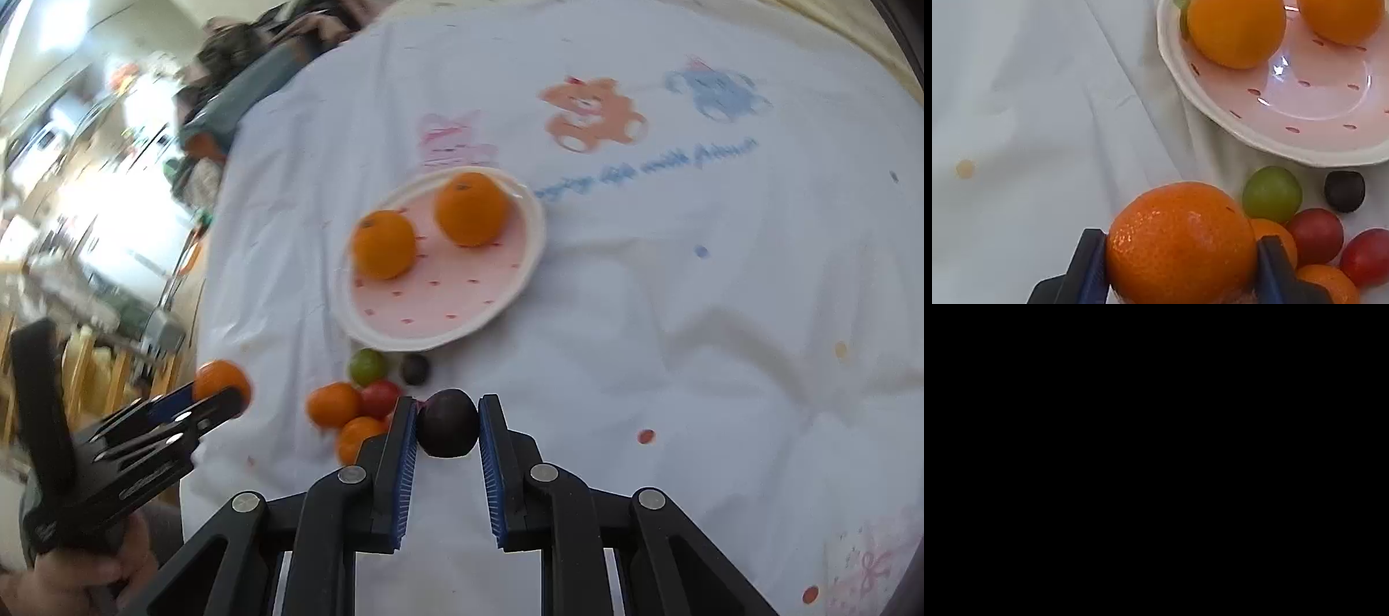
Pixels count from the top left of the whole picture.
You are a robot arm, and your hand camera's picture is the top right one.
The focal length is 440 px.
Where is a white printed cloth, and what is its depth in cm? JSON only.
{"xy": [1006, 35], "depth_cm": 25.6}
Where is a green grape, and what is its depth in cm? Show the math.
Location: (1270, 189)
Edge pixels: (1244, 187), (1302, 200)
Apparent span = sqrt((1302 - 1244)^2 + (200 - 187)^2) = 59 px
Real span: about 3.2 cm
Depth = focal length * real span / apparent span = 440 * 3.2 / 59 = 23.9 cm
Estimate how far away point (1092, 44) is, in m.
0.267
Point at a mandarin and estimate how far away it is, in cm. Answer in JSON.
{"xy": [1181, 258], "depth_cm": 10.2}
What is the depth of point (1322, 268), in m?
0.200
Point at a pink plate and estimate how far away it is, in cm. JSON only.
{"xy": [1357, 133], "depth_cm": 25.9}
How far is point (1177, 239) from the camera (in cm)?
10.4
